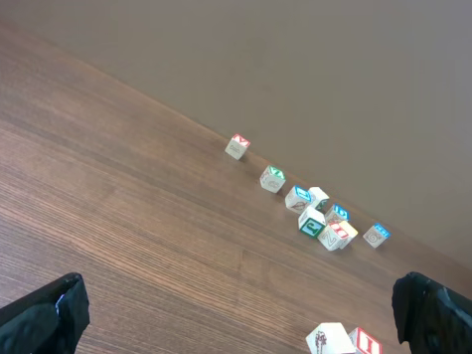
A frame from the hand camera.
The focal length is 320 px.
Prompt: If the image were cropped to keep only x >= width / 2, would the blue-faced cube located at <312, 224> be cut out?
Response: no

Prompt: Where would the blue-faced cube located at <312, 224> land, top or bottom, once the image is given a quarter-turn clockwise?
Response: bottom

